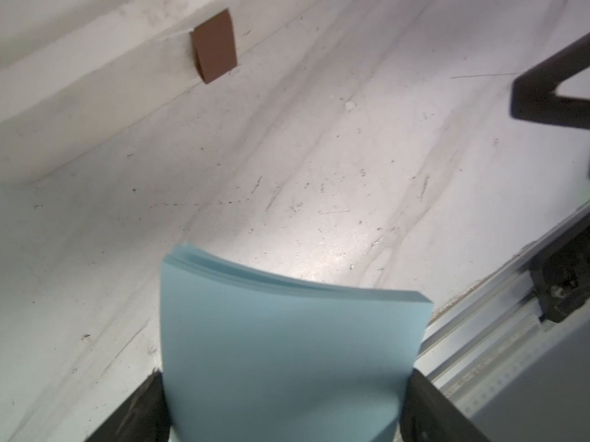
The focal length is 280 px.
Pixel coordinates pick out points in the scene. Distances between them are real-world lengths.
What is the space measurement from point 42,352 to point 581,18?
1.636ft

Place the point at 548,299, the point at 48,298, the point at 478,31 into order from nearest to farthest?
the point at 48,298 → the point at 478,31 → the point at 548,299

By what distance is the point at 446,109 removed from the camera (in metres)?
0.242

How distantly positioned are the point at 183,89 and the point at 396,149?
161 millimetres

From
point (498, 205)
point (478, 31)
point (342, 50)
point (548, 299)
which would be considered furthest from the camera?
point (548, 299)

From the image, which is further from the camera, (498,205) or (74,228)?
(498,205)

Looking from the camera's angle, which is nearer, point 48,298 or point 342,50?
point 48,298

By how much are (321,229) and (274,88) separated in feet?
0.323

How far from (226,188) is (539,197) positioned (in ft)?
0.973

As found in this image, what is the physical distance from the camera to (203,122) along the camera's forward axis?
17.9 centimetres

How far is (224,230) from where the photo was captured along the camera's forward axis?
0.191 meters

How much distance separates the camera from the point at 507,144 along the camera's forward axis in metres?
0.268

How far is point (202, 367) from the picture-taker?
0.247ft

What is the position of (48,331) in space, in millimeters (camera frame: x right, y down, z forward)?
(-149, 63, 161)

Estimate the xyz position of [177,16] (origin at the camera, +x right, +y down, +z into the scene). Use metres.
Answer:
(-0.045, -0.074, 0.106)

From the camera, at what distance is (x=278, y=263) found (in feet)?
0.679

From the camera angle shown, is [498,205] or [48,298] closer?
[48,298]

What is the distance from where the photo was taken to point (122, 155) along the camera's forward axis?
166 mm

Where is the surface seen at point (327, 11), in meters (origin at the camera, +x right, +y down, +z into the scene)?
(0.022, -0.136, 0.199)

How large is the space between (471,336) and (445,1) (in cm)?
27.1

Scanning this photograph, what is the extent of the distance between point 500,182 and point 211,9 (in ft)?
0.897

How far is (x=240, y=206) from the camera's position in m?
0.193

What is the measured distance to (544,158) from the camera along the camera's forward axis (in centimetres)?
28.6
